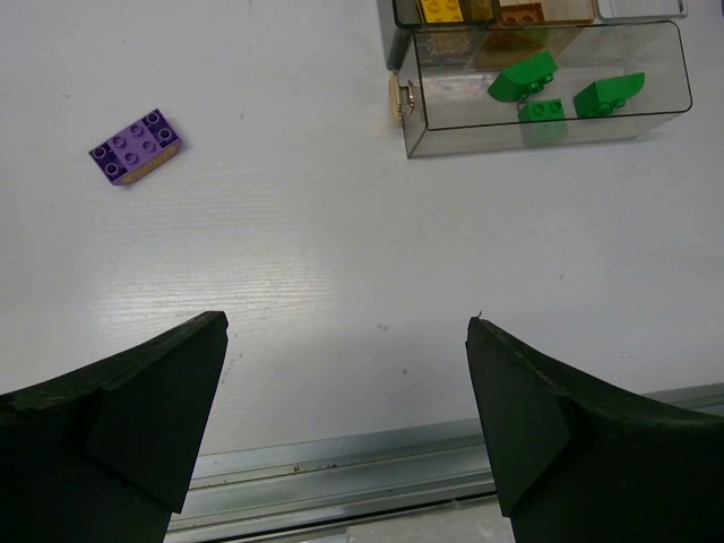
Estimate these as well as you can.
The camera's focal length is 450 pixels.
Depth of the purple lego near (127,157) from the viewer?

It's 13.3 inches away.

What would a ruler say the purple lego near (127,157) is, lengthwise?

2.4 inches end to end.

